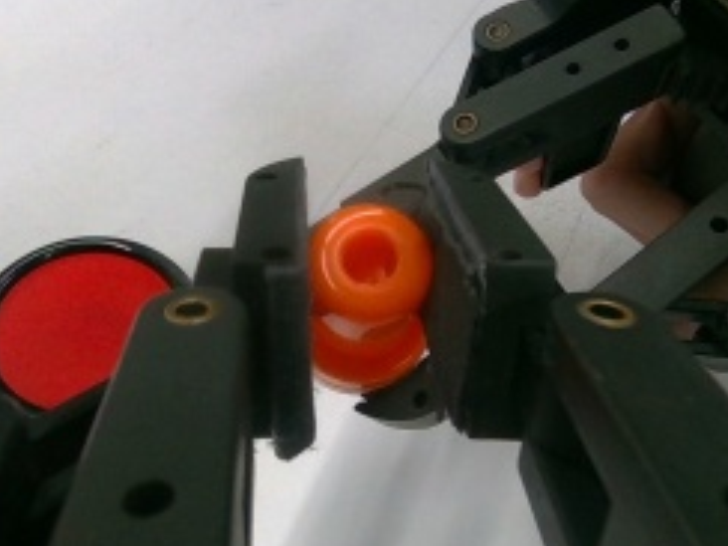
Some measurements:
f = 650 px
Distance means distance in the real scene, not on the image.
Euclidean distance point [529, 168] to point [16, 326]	150 millimetres.
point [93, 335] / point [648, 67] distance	158 millimetres.
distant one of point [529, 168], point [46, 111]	Point [46, 111].
